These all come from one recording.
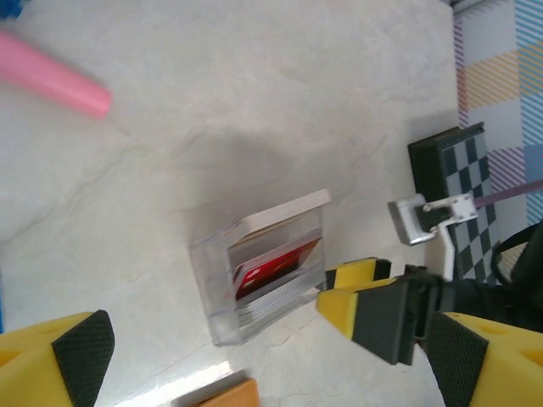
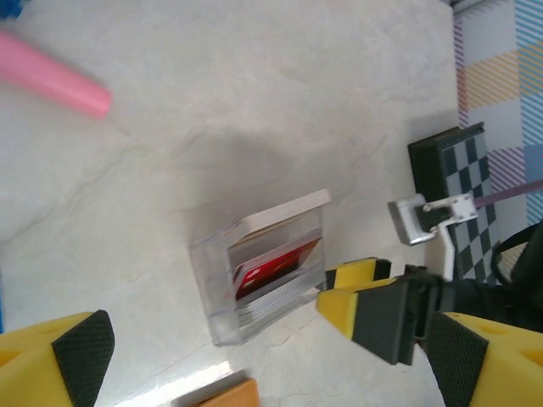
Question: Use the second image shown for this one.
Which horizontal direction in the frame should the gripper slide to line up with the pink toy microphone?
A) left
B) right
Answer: A

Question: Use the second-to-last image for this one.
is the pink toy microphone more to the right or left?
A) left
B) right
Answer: A

